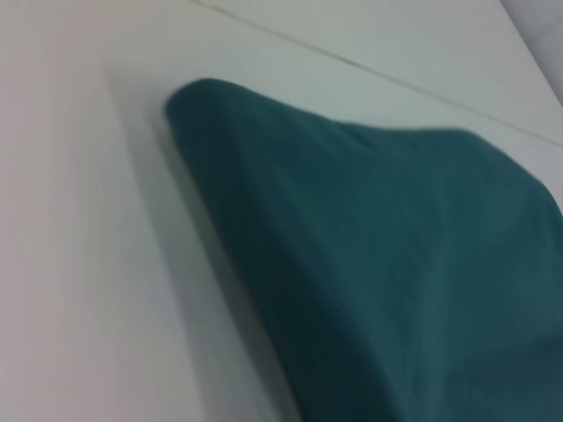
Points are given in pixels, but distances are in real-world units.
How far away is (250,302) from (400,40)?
0.347m

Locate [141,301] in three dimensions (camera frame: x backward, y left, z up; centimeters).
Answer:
(-19.4, 4.8, -3.1)

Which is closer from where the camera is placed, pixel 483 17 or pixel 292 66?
pixel 292 66

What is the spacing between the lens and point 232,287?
0.223 metres

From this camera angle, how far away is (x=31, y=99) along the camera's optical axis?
0.683 ft

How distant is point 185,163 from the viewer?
24.2cm

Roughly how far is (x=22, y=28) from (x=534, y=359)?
325mm

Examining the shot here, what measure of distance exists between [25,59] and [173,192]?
0.078 metres

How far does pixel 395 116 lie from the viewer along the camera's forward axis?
0.401m

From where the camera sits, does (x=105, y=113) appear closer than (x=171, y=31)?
Yes

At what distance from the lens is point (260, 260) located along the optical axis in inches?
8.76

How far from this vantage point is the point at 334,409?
210 millimetres

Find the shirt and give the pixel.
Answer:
(395, 264)

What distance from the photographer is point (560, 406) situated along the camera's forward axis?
1.054 ft

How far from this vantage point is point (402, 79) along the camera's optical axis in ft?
1.459

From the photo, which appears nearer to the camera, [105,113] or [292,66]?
[105,113]

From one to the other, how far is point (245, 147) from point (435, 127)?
23.2 cm

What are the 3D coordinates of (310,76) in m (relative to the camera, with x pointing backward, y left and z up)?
(-0.352, -0.023, 0.091)
